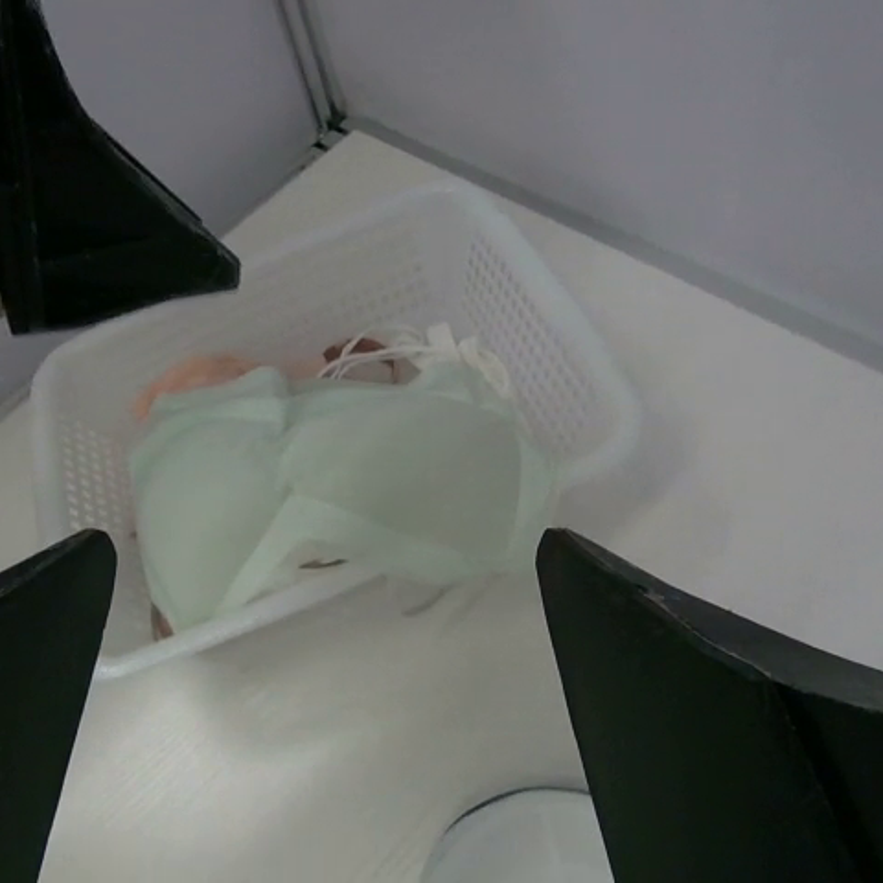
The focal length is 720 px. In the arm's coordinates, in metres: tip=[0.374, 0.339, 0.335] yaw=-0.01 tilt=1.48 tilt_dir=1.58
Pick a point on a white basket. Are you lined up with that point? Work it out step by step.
White basket: pixel (429, 258)
Where the gripper would land if lowered straight down: (463, 797)
Gap right in the picture: about 0.017 m (measured parallel to the ground, though from here the point appears left of the landing spot)
Gap up in the picture: about 0.359 m
Picture right, in the arm's axes = (cos(yaw), sin(yaw)) = (cos(-0.01), sin(-0.01)) = (1.000, -0.010)
Picture up, in the arm's axes = (-sin(yaw), cos(yaw)) = (0.010, 1.000)
Move = gap right * picture right + gap up * picture up = 0.017 * (1.000, -0.010) + 0.359 * (0.010, 1.000) = (0.021, 0.359) m
Goal = tip + move = (0.374, 0.339) + (0.021, 0.359) = (0.395, 0.698) m
Length of the move = sqrt(0.021^2 + 0.359^2) = 0.360 m
Lined up (within 0.02 m)? 0.360 >= 0.02, so no
